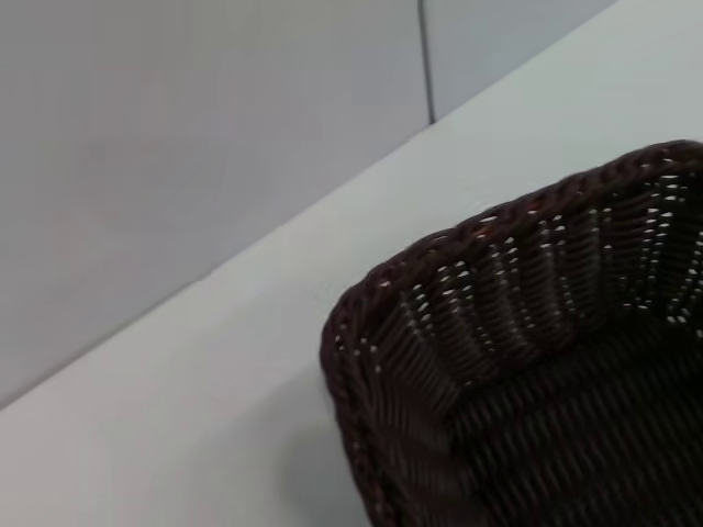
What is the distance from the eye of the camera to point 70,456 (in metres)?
0.434

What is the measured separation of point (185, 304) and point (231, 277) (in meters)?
0.037

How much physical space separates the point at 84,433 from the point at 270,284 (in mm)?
155

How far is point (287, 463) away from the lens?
1.331 feet

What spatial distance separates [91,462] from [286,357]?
0.139 m

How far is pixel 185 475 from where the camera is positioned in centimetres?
41.3

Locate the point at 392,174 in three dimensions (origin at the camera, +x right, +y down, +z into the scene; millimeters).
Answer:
(36, -69, 502)

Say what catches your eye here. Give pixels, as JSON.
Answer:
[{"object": "basket", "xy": [527, 351]}]

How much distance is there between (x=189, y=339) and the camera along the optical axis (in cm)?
46.0

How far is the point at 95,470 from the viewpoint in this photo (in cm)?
42.6

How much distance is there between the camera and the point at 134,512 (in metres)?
0.407

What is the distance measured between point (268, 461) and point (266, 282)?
0.125m

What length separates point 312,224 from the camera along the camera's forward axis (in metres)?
0.489

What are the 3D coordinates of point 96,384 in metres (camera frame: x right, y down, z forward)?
(-0.167, 0.080, 0.455)

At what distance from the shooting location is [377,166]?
50.6 centimetres
